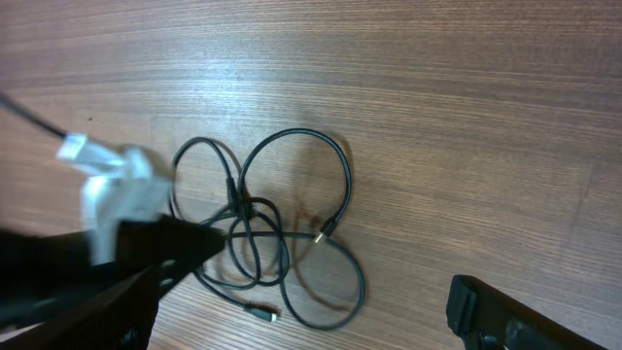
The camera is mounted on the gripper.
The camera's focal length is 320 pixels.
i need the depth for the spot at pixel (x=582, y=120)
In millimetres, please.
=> That's 267 millimetres.
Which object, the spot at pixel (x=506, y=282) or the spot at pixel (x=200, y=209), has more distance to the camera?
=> I'd go with the spot at pixel (x=200, y=209).
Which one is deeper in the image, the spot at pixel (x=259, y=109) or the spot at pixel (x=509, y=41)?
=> The spot at pixel (x=259, y=109) is deeper.
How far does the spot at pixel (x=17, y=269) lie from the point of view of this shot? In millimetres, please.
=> 185 millimetres, roughly.
